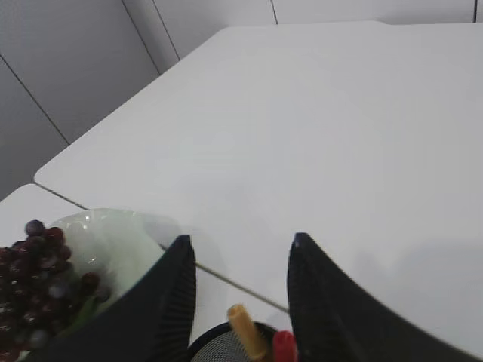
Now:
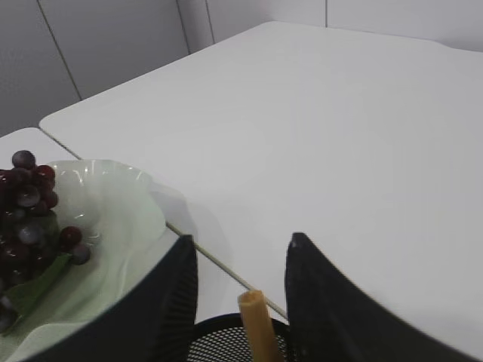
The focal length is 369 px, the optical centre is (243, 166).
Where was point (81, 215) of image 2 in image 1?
[94, 259]
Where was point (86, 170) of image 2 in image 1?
[87, 217]
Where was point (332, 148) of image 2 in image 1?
[295, 149]
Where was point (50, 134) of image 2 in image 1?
[47, 187]
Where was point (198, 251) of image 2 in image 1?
[196, 266]
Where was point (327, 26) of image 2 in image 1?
[277, 23]
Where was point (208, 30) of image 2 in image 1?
[168, 45]
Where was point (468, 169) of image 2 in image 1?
[409, 145]
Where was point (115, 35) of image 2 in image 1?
[81, 71]
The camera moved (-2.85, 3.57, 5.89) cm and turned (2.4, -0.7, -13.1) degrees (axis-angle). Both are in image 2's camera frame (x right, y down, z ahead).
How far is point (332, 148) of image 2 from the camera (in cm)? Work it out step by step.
In image 1: (295, 149)
Lens distortion: small
Corrected for the turn = (295, 149) rotated by (-2.4, 0.7, 13.1) degrees = (300, 177)
Disparity in x = 300 - 332 = -32 px
Pixels from centre = 300 - 243 = 57 px
Depth = (focal length × move right - pixels from centre × move ahead) / disparity = (369 × (-2.85) - 57 × 5.89) / (-32) = (-1051.65 - 335.73) / (-32) = -1387.38 / (-32) = 43.4 cm
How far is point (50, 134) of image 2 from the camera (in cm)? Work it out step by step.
In image 1: (47, 187)
Lens distortion: small
Corrected for the turn = (47, 187) rotated by (-2.4, 0.7, 13.1) degrees = (51, 158)
Disparity in y = 158 - 134 = 24 px
Pixels from centre = 158 - 166 = -8 px
Depth = (focal length × move down - pixels from centre × move ahead) / disparity = (369 × 3.57 - (-8) × 5.89) / 24 = (1317.33 - (-47.12)) / 24 = 1364.45 / 24 = 56.9 cm
